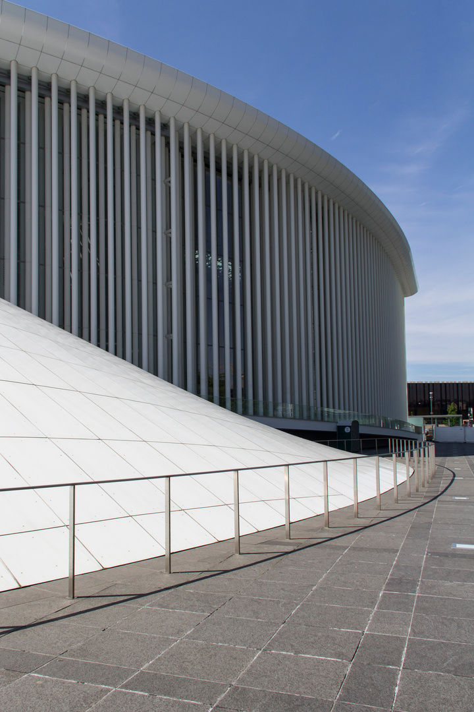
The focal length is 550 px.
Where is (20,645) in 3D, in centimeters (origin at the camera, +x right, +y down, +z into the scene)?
(-130, 174, 333)

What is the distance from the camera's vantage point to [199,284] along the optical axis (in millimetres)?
26766

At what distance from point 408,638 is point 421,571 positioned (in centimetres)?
174

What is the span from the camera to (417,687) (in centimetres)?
278

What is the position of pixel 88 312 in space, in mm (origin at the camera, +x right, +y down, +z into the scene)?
(-6440, -1899, 24000)

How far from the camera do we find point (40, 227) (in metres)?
23.5

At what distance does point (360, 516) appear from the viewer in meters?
8.20

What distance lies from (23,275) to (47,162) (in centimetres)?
510

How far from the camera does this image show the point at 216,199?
3005 centimetres

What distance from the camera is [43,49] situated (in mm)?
21734

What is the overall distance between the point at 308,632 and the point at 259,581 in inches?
47.9

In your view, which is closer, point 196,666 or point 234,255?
point 196,666

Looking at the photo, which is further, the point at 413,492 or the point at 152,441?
the point at 413,492

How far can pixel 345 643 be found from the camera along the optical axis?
11.0 feet

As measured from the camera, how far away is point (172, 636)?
11.3 feet

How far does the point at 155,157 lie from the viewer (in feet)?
86.4

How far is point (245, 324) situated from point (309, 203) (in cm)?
1022

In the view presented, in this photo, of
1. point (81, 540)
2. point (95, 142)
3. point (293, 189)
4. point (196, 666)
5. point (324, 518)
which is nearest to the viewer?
point (196, 666)

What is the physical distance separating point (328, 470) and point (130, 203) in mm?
19407

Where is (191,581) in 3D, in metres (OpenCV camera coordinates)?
(-0.39, 1.92, 4.73)

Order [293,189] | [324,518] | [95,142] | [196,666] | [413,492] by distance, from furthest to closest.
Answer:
[293,189]
[95,142]
[413,492]
[324,518]
[196,666]

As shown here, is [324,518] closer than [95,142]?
Yes

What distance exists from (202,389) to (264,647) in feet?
75.2
